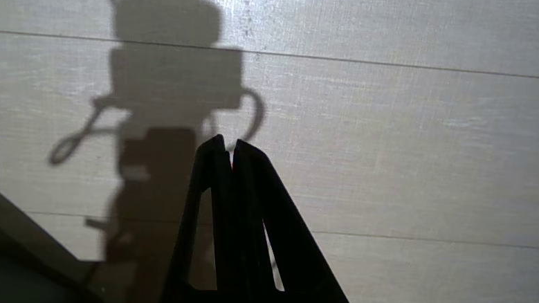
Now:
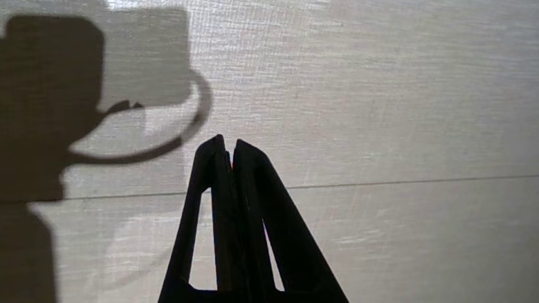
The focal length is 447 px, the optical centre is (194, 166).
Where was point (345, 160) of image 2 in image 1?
[458, 50]
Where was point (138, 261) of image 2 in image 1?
[293, 113]
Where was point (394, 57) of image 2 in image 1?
out of view
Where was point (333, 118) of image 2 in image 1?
[447, 12]
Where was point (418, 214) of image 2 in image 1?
[531, 113]
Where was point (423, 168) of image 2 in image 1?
[532, 67]
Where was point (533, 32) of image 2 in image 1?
out of view
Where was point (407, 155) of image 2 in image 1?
[515, 52]
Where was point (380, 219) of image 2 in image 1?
[493, 112]
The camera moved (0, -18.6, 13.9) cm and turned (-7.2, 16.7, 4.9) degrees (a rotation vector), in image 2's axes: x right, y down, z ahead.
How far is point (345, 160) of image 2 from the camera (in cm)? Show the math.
In image 1: (458, 50)
Lens distortion: small
Without the rotation = (458, 50) rotated by (7.2, -16.7, -4.9) degrees = (299, -11)
Shift in y = -11 − 160 = -171 px
Pixels from centre = -11 − 166 = -177 px
Depth = (focal length × move down − pixels from centre × move ahead) / shift = (447 × (-18.6) − (-177) × 13.9) / (-171) = (-8314.2 − (-2460.3)) / (-171) = -5853.9 / (-171) = 34.2 cm
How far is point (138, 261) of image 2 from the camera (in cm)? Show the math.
In image 1: (293, 113)
Lens distortion: small
Without the rotation = (293, 113) rotated by (7.2, -16.7, -4.9) degrees = (155, 53)
Shift in y = 53 − 261 = -208 px
Pixels from centre = 53 − 166 = -113 px
Depth = (focal length × move down − pixels from centre × move ahead) / shift = (447 × (-18.6) − (-113) × 13.9) / (-208) = (-8314.2 − (-1570.7)) / (-208) = -6743.5 / (-208) = 32.4 cm
